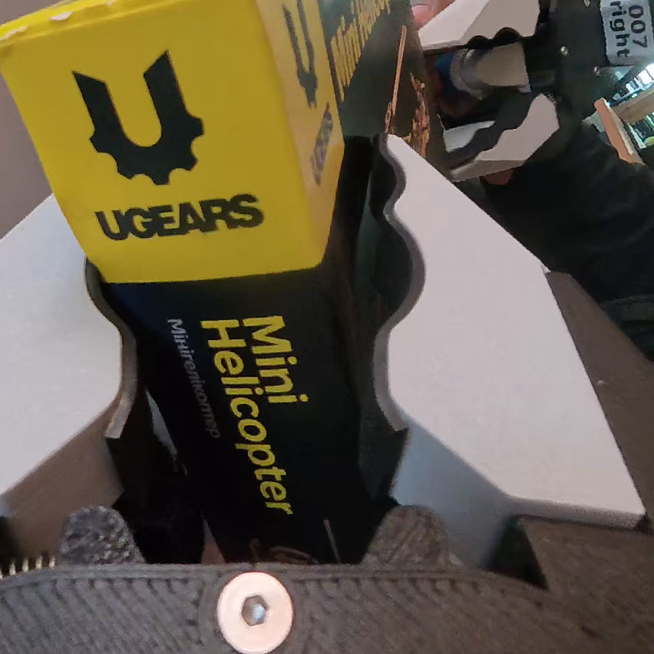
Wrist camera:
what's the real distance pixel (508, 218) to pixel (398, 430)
431 mm
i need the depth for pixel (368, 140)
125 mm
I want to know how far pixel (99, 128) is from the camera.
72 mm
